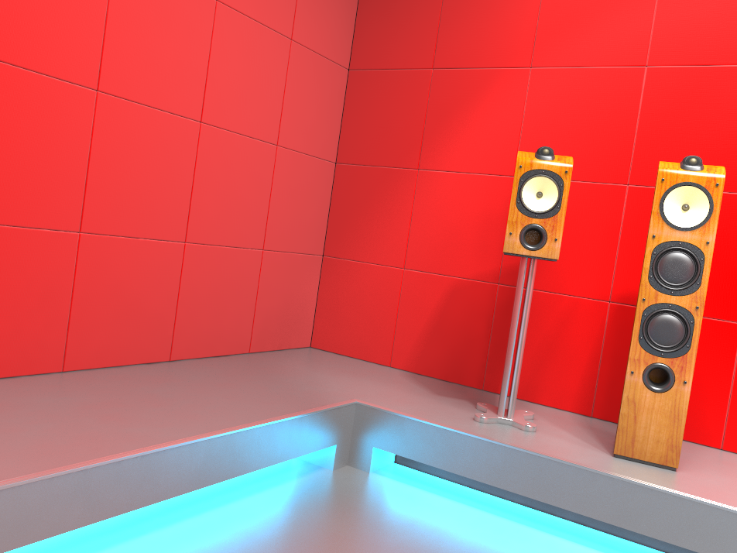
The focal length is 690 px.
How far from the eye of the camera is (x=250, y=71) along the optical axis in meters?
3.01

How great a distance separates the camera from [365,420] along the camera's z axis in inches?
103

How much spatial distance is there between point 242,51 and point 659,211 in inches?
71.5

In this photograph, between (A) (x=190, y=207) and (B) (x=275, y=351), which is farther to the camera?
(B) (x=275, y=351)

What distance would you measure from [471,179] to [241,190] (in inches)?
42.6

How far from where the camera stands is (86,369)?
99.1 inches

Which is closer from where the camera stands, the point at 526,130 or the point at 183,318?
the point at 183,318

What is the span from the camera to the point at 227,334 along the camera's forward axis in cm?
314

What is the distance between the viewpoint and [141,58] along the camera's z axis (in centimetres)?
252

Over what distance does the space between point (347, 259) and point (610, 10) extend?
5.57 feet

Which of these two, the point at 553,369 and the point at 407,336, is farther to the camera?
the point at 407,336

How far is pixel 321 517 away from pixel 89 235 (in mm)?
1273

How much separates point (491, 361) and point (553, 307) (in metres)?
0.38

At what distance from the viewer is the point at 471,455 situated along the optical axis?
2.39 m

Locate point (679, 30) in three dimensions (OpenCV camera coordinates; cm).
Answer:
(127, -101, 281)

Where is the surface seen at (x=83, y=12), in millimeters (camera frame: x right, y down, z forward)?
(-958, -888, 2297)

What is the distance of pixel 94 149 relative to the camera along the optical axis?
7.90 feet

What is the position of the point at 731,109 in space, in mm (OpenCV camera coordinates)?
(1428, -657, 2706)

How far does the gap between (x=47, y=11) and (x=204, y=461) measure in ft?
4.95

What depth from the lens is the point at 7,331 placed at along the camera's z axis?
2.24m

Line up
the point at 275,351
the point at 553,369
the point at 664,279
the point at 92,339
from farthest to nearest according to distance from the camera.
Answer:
1. the point at 275,351
2. the point at 553,369
3. the point at 92,339
4. the point at 664,279

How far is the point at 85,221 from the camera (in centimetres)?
242

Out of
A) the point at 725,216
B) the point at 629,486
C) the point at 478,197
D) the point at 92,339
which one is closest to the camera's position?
the point at 629,486
